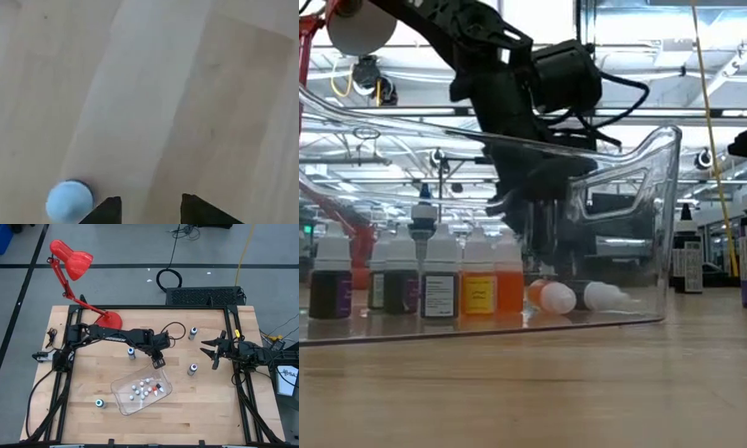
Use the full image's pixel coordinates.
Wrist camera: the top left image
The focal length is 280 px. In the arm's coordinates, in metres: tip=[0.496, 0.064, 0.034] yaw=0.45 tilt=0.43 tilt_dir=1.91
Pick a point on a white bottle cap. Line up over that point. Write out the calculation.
White bottle cap: at (68, 202)
Where the gripper would land: (141, 197)
Error right in the picture ≈ -0.034 m
Error up in the picture ≈ -0.001 m
Picture right, in the arm's axes = (cos(yaw), sin(yaw)) = (cos(0.45), sin(0.45)) = (0.900, 0.435)
Picture up, in the arm's axes = (-sin(yaw), cos(yaw)) = (-0.435, 0.900)
Move = error right * picture right + error up * picture up = -0.034 * (0.900, 0.435) + (-0.001) * (-0.435, 0.900) = (-0.030, -0.016) m
New position = tip + move = (0.496, 0.064) + (-0.030, -0.016) = (0.466, 0.048) m
Length of the move = sqrt((-0.030)^2 + (-0.016)^2) = 0.034 m
Lined up already (within 0.02 m)? 0.034 >= 0.02, so no
